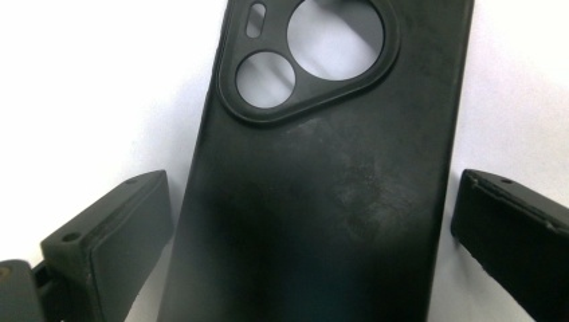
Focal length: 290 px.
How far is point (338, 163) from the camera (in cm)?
8.4
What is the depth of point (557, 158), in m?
0.096
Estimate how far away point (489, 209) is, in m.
0.073
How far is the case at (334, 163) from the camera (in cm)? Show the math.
Actual size ≈ 7.2 cm
Opposite edges: (196, 143), (445, 180)
Apparent size = √((445 - 196)² + (180 - 143)²) = 252 px
Distance = focal length × actual size / apparent size = 290 × 7.2 / 252 = 8.3 cm
